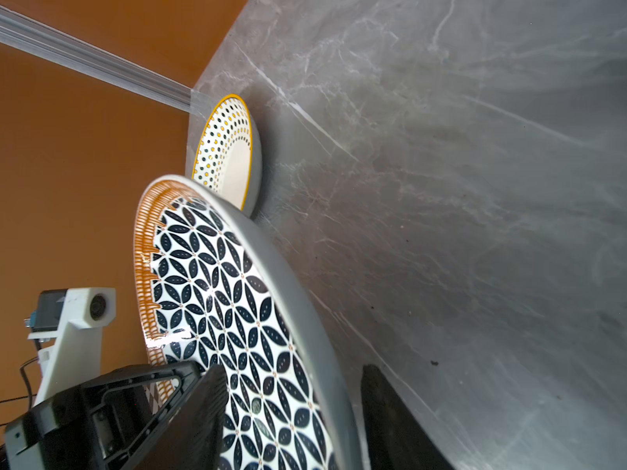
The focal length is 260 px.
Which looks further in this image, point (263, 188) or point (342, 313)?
point (263, 188)

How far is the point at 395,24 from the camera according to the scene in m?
0.200

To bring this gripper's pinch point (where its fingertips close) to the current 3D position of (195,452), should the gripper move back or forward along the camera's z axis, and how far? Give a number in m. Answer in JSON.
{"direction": "back", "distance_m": 0.027}

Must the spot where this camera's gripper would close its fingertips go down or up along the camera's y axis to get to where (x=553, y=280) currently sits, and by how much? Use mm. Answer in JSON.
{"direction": "up", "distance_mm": 30}

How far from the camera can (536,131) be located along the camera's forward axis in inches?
5.31

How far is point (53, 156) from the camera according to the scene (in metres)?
0.483

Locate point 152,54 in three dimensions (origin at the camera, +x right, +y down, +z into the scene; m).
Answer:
(-0.352, -0.368, 0.547)

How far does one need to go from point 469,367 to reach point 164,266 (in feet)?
0.697

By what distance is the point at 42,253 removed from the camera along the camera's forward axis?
1.520 feet

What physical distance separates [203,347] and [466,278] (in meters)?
0.186

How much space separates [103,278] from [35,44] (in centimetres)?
44.4

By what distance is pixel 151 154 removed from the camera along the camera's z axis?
1.953ft

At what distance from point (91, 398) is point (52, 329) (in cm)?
6.7

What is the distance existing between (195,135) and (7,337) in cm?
47.5

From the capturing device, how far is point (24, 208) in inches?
17.78

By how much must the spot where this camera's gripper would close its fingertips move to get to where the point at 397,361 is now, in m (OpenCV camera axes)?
(0.059, 0.028, 0.080)

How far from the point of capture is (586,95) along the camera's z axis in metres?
0.123

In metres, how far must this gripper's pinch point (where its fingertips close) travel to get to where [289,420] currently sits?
0.072

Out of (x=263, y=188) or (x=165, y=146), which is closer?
(x=263, y=188)

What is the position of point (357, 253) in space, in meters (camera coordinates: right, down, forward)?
(0.034, 0.013, 0.207)

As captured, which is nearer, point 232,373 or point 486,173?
point 486,173

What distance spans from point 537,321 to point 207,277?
0.186 m

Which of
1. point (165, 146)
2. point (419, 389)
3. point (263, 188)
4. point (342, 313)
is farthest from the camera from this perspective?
point (165, 146)

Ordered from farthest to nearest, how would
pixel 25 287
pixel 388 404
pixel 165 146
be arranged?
pixel 165 146, pixel 25 287, pixel 388 404

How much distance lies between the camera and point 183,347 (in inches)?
8.32

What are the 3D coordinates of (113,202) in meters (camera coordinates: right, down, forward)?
(-0.431, -0.065, 0.539)

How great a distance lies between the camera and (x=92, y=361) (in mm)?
216
